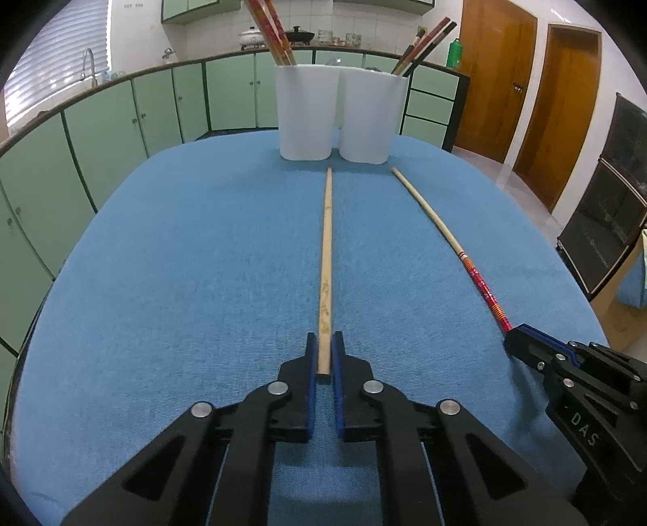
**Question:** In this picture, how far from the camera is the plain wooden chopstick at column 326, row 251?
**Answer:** Close to 17.2 centimeters.

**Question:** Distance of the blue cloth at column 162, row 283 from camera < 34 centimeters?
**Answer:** Yes

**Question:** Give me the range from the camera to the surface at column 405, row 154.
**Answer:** The camera is 32.8 centimeters from the surface at column 405, row 154.

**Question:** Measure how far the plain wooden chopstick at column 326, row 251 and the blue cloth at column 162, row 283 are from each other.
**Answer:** Just about 12.1 centimeters.

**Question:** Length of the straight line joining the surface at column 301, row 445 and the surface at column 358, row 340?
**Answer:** Somewhere around 6.6 centimeters.

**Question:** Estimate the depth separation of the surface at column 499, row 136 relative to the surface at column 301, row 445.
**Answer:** Something like 173.6 centimeters.

